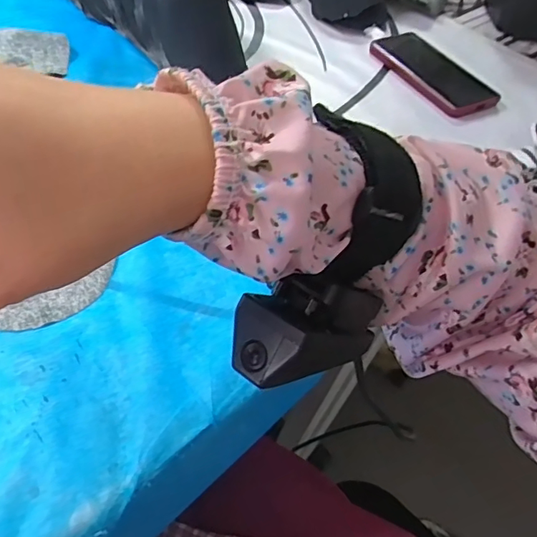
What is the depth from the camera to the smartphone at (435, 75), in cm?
62.4
